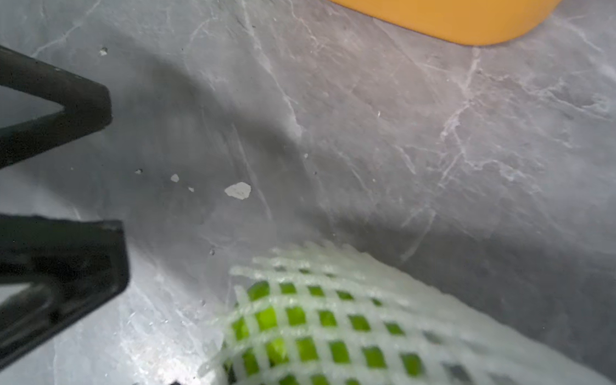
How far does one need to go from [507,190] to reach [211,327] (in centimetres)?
15.0

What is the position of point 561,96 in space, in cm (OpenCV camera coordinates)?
(12.0, -4.2, 18.1)

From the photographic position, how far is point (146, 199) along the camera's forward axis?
0.632 feet

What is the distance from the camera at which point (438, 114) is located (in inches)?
7.29

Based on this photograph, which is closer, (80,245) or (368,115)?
(80,245)

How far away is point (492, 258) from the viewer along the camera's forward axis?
0.168 meters

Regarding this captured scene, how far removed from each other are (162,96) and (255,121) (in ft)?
0.189

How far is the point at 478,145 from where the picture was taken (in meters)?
0.180

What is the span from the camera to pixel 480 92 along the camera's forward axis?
0.185 meters

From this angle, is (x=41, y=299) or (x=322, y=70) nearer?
(x=41, y=299)

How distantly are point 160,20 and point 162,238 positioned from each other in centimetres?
12.3

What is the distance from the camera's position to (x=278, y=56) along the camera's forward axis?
202mm

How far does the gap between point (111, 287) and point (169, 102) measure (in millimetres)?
145

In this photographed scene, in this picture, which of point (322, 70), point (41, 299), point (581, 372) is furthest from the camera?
point (322, 70)

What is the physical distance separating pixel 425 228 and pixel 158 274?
0.433 ft

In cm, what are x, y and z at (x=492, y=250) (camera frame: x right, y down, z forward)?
(8.2, 2.4, 16.9)

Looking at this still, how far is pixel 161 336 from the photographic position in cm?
17.6

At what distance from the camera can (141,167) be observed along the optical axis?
0.197 metres

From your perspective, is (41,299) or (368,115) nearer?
(41,299)

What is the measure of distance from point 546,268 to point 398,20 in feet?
0.413

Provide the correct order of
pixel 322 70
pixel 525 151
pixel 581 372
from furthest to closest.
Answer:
pixel 322 70 > pixel 525 151 > pixel 581 372

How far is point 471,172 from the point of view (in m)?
0.177

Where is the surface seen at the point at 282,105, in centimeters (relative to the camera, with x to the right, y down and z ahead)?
(-1.4, -4.3, 19.5)
